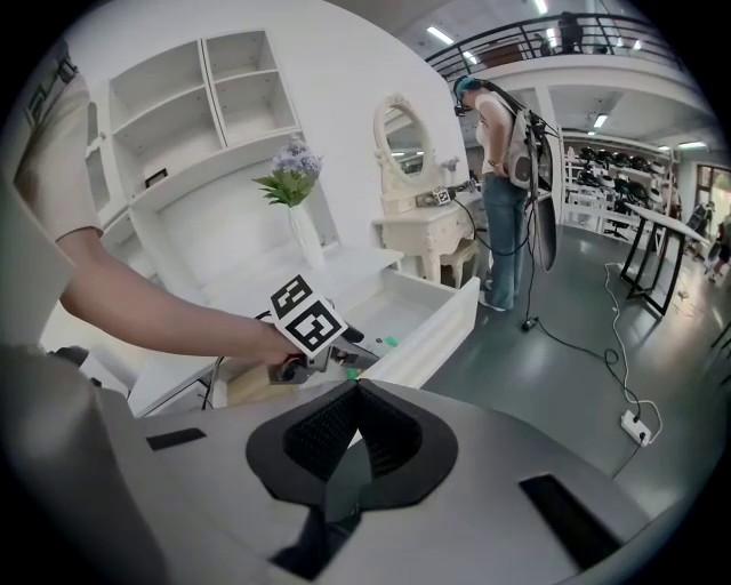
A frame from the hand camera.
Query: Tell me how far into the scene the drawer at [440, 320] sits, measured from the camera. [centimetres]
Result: Roughly 27.0cm.
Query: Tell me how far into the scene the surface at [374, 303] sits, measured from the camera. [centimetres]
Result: Roughly 52.2cm.
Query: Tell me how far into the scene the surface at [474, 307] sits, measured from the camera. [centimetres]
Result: Roughly 33.9cm.
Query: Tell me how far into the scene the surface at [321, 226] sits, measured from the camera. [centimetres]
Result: Roughly 76.9cm.
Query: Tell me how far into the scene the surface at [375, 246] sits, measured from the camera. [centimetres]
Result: Roughly 115.1cm.
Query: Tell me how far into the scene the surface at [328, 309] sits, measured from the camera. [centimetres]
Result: Roughly 19.5cm.
